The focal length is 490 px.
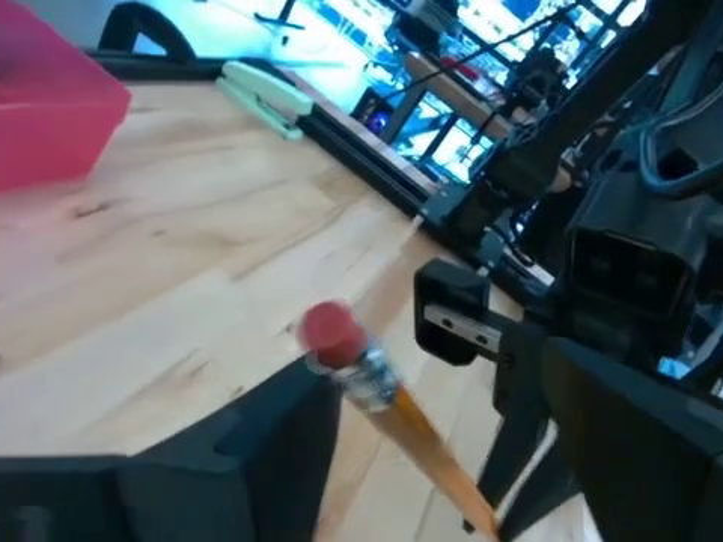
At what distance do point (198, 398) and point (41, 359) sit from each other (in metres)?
0.078

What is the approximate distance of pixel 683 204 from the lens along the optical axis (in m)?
0.181

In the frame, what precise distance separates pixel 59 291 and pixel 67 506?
29.0 centimetres

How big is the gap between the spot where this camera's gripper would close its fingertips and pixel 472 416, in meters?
0.320

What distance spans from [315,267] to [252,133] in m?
0.218

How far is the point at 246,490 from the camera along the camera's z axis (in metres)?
0.058

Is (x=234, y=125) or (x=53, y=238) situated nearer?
(x=53, y=238)

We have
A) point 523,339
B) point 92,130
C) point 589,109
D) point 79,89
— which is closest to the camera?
point 523,339

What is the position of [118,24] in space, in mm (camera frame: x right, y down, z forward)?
(-266, -270, 554)

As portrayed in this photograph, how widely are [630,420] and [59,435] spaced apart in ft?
0.801

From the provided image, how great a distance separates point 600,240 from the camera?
19.1cm

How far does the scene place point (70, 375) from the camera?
253 millimetres

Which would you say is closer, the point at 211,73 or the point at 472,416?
the point at 472,416

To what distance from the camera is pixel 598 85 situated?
1.567 feet

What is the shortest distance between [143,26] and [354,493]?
0.535 meters

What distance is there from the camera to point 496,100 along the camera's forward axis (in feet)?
6.055

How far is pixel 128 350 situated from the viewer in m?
0.281

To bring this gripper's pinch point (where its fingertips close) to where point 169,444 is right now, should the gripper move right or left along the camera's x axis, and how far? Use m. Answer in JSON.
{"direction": "left", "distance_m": 0.042}

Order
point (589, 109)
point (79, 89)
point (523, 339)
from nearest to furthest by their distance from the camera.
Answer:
point (523, 339)
point (79, 89)
point (589, 109)

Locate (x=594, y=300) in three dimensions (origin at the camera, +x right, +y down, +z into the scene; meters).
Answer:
(0.103, 0.013, 0.207)

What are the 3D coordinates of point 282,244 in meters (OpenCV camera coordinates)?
(-0.069, -0.023, 0.438)

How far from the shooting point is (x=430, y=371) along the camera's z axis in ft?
1.365

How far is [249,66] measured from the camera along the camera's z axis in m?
0.609

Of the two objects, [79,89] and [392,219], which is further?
[392,219]

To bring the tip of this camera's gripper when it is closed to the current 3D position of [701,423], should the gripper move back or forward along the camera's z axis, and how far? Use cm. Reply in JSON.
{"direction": "back", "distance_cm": 4.6}

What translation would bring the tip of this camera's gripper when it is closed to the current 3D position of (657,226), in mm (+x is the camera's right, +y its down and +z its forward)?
(96, -37, 71)

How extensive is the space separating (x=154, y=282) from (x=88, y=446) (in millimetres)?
121
